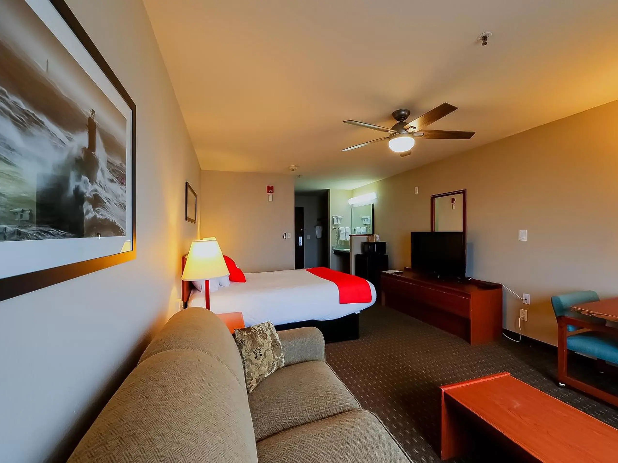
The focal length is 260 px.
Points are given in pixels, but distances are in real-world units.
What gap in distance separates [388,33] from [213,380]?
183 cm

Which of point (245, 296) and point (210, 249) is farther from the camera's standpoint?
point (245, 296)

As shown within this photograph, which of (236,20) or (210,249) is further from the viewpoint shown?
(210,249)

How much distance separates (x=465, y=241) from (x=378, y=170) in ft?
6.32

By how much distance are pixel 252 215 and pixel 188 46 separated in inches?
132

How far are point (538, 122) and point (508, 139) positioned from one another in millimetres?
427

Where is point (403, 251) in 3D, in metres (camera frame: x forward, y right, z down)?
(4.87, 1.79, 0.38)

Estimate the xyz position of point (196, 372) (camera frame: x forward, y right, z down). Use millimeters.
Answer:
(808, -334, 423)

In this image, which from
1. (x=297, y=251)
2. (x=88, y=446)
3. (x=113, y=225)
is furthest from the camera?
(x=297, y=251)

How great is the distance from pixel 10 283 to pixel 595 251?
12.1ft

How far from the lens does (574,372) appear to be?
2222 millimetres

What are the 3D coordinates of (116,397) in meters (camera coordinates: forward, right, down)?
(0.67, -0.47, 0.41)

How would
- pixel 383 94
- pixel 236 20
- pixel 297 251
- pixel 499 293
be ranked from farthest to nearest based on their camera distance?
pixel 297 251 > pixel 499 293 > pixel 383 94 > pixel 236 20

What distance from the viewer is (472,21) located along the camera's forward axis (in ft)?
4.42

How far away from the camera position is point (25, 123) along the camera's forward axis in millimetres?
545

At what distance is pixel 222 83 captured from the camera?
197 centimetres

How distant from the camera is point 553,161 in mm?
2604

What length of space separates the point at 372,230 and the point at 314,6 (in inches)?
192

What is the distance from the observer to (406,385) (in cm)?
214

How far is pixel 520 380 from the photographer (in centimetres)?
157

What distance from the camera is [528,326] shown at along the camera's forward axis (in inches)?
112

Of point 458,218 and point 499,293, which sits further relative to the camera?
point 458,218

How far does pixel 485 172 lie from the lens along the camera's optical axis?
10.8 feet
